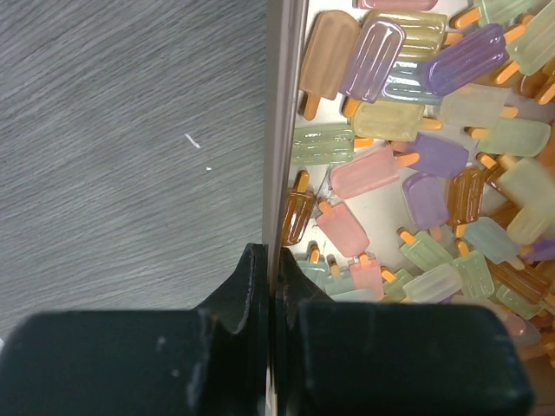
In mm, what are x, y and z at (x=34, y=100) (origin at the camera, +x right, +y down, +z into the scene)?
(-139, -63, 192)

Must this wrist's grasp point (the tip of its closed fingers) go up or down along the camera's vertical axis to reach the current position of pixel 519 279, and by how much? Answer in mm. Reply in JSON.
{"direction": "down", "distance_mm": 19}

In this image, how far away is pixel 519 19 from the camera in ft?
0.44

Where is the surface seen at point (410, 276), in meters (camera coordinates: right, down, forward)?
(0.074, 0.037, 0.190)

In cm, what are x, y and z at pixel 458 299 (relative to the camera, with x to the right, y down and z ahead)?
(10.1, 5.0, 18.9)

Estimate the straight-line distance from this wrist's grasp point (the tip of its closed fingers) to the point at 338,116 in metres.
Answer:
0.07

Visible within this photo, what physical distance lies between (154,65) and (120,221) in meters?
0.10

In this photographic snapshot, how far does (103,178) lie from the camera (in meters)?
0.21

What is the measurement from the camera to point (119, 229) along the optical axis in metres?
0.22

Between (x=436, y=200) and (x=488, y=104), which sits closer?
(x=488, y=104)

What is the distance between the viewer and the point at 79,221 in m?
0.22

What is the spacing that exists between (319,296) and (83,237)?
202mm

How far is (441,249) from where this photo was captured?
180 millimetres

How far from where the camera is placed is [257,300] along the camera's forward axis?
0.09 m

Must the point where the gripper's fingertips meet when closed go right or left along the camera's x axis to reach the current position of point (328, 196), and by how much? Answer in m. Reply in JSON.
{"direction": "right", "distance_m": 0.029}

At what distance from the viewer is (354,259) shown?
190 mm

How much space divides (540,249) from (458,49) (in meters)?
0.11

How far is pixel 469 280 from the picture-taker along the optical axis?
7.24 inches

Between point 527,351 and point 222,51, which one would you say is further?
point 527,351

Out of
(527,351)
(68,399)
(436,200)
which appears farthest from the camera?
(527,351)

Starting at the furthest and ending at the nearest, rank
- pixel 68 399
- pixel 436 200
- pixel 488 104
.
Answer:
1. pixel 436 200
2. pixel 488 104
3. pixel 68 399

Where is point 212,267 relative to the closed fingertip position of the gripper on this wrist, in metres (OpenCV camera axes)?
(-0.040, 0.020, 0.079)

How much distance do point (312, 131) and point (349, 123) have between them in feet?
0.06

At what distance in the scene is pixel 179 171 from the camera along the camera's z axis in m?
0.20

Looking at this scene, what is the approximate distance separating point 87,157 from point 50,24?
7.1 cm

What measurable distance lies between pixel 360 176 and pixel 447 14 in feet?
0.24
